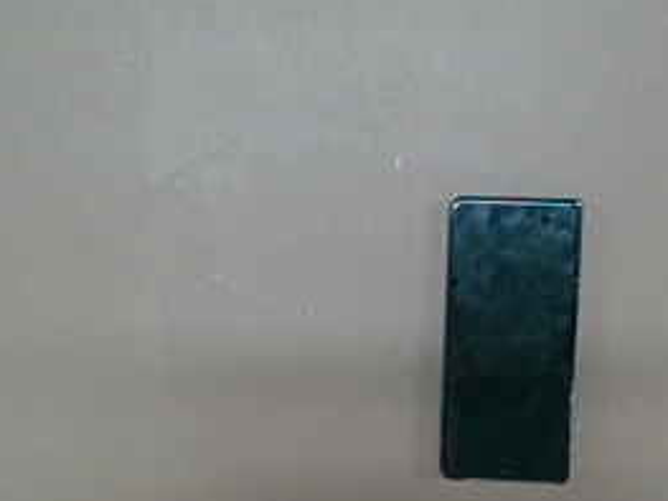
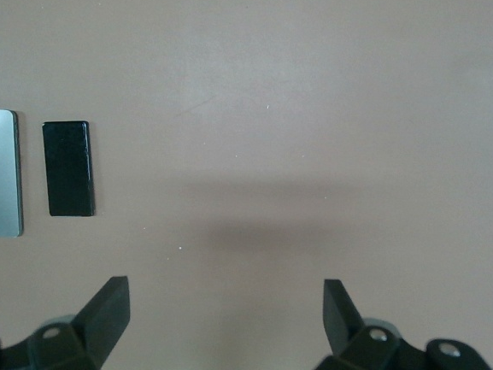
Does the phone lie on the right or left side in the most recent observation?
Left

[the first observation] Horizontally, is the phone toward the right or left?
Right

